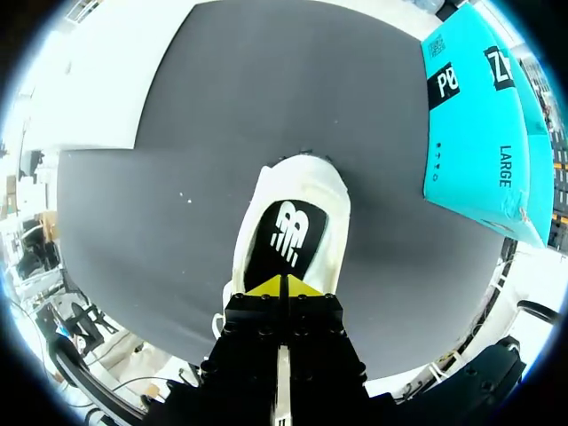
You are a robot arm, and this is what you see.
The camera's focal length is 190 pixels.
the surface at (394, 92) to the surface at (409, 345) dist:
45.1 cm
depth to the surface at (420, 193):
19.9 cm
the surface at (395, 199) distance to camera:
20.1 cm
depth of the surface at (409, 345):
24.2 cm
